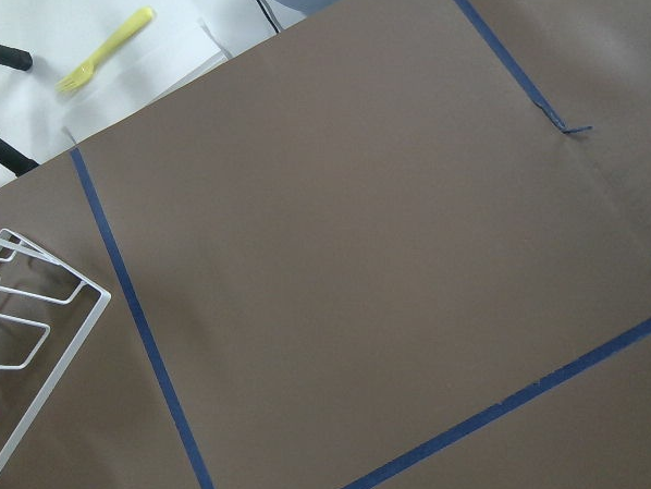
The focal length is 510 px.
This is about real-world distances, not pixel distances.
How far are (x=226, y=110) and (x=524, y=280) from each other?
311mm

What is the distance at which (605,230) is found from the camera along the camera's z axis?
404 millimetres

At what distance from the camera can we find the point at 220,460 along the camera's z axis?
15.88 inches

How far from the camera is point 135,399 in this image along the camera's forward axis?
42.8 centimetres

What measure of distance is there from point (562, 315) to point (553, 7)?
0.936 ft

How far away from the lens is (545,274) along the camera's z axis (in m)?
0.402

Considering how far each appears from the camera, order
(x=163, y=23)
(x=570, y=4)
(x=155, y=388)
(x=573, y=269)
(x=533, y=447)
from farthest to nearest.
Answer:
1. (x=163, y=23)
2. (x=570, y=4)
3. (x=155, y=388)
4. (x=573, y=269)
5. (x=533, y=447)

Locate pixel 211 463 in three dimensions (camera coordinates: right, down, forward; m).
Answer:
(-0.091, 0.175, 0.404)

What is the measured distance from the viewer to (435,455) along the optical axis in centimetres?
37.9

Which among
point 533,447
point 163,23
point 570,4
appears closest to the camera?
point 533,447

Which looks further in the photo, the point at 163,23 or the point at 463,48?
the point at 163,23

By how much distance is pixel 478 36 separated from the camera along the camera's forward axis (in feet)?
1.540

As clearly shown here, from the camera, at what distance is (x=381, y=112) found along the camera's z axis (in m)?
0.463

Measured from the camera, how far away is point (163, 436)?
416 millimetres

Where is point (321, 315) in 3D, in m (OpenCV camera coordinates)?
(-0.003, 0.059, 0.422)

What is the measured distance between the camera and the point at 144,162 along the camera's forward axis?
490 millimetres

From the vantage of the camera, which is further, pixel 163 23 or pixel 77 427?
pixel 163 23

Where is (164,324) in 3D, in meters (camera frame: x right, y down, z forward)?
(-0.140, 0.069, 0.442)

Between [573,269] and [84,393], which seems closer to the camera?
[573,269]

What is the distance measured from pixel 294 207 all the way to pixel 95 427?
252 millimetres

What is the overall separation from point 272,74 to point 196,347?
26.6 centimetres

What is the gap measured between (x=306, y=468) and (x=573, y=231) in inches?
11.19
